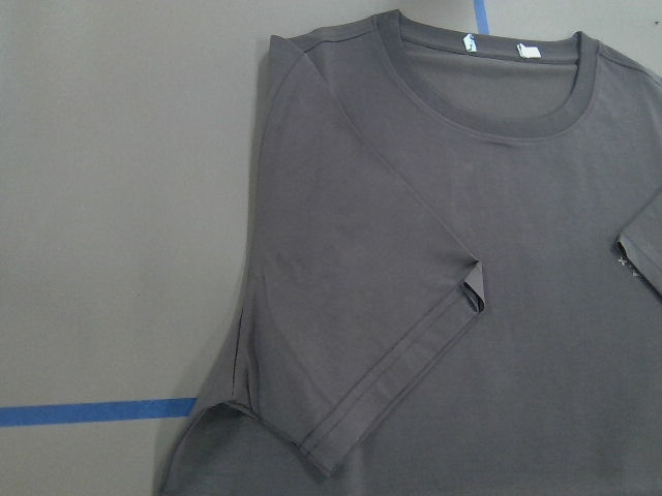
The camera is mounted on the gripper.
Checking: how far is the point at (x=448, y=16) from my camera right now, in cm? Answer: roughly 40.5 cm
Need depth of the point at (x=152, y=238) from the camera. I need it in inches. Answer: roughly 11.8 in
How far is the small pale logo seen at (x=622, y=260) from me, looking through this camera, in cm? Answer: roughly 35.9 cm
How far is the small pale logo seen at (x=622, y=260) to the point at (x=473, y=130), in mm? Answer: roughly 148 mm
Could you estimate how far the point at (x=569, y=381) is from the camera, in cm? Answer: roughly 31.9 cm
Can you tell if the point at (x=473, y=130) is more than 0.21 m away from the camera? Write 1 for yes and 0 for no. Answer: 1
